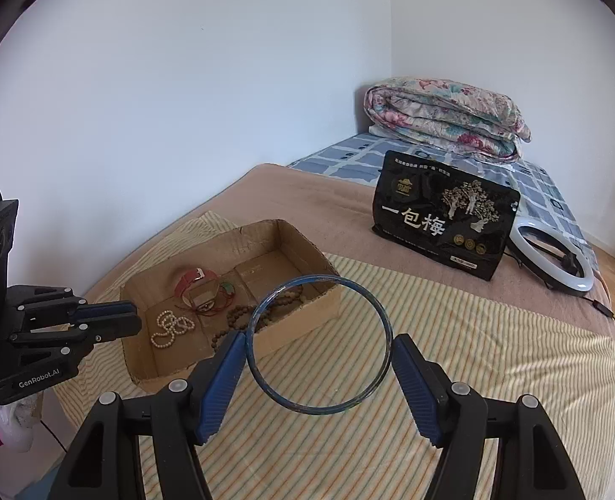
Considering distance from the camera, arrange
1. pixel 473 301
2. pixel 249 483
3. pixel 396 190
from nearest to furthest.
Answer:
pixel 249 483 → pixel 473 301 → pixel 396 190

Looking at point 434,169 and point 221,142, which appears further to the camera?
point 221,142

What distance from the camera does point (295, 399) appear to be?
236 mm

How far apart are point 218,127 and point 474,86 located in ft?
4.535

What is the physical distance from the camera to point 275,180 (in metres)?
0.649

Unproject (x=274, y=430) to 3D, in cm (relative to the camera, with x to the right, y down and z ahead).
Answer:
(-3.4, 17.6, 20.9)

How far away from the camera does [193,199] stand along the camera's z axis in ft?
1.895

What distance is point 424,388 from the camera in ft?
0.233

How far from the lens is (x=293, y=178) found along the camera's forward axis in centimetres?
65.3

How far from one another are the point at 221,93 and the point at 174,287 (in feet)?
1.534

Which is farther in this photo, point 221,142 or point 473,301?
point 221,142

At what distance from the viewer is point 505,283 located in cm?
33.9

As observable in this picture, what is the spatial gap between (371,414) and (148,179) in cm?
56.1

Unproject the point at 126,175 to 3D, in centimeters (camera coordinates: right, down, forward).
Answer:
(-35.9, -15.4, 41.2)

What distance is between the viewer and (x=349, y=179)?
2.225 ft

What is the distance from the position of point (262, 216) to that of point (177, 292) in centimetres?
26.3

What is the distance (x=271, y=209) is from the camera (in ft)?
1.780

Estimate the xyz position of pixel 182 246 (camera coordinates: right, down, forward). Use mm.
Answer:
(-235, -9, 449)

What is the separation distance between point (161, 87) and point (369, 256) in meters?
0.529

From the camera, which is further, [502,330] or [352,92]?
[352,92]

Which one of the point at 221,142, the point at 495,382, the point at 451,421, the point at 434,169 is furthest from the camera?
the point at 221,142

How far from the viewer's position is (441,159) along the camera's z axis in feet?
2.818

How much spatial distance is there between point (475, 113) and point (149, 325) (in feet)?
3.940
